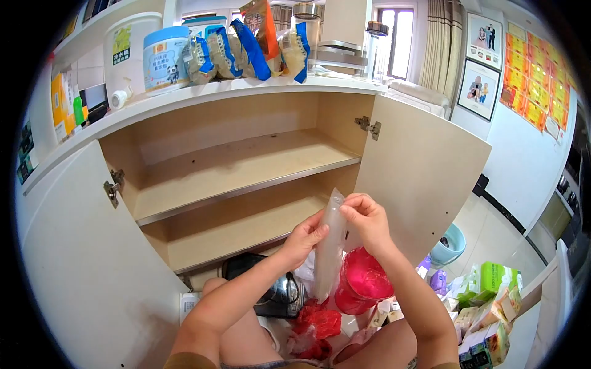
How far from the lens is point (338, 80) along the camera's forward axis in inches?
15.26

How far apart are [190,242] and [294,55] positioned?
0.658 m

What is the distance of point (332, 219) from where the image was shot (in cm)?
34.4

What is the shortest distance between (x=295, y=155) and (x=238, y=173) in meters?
0.206

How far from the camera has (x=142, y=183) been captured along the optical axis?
16.84 inches

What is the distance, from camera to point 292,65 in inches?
12.09

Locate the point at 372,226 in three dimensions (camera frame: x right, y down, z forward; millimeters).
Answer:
(111, 59, 301)

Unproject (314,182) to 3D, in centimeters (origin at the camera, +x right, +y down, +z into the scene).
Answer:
(4.0, -4.2, 89.1)

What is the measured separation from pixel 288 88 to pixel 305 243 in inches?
12.44

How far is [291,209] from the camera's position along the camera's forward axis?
79.1cm

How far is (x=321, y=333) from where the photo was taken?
576 millimetres

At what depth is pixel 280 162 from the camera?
1.888 feet

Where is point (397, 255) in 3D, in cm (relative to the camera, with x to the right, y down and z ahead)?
(15.3, 10.6, 27.7)

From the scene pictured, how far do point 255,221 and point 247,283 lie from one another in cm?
41.7

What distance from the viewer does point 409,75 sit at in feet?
6.248

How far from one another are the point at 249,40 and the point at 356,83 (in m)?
0.286

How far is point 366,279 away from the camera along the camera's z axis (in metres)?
0.680

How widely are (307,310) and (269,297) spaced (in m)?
0.165
